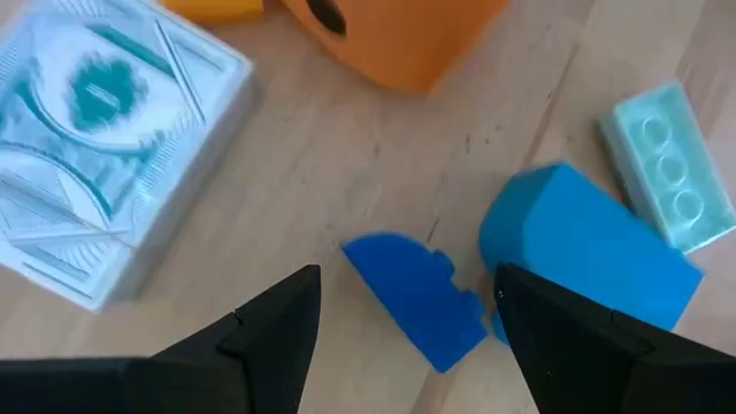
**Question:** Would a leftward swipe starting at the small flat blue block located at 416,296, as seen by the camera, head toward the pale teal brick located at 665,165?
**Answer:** no

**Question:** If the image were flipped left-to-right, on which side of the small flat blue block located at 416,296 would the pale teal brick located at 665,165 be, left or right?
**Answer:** left

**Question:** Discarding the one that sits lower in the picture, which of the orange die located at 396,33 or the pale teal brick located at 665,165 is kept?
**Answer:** the orange die

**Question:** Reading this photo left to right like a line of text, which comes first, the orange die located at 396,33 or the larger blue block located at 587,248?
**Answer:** the orange die

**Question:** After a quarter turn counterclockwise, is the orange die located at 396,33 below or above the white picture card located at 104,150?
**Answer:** above

